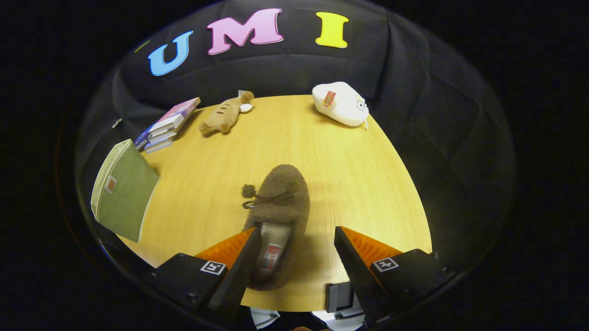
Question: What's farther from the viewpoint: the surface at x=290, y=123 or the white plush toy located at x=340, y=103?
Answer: The farther one is the surface at x=290, y=123.

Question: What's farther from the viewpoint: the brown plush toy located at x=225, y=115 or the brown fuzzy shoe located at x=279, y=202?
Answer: The farther one is the brown plush toy.

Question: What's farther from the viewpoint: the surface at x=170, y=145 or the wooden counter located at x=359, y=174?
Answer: The farther one is the surface at x=170, y=145.

